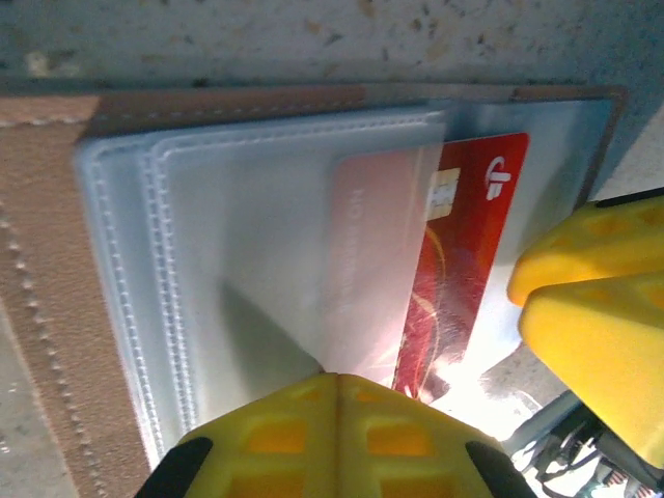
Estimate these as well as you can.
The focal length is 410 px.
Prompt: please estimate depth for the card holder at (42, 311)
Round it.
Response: About 6 centimetres.

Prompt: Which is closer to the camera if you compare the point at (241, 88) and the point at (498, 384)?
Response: The point at (241, 88).

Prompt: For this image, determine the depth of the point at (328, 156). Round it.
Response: About 7 centimetres.

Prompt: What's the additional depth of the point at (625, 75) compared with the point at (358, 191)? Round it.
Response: About 6 centimetres.

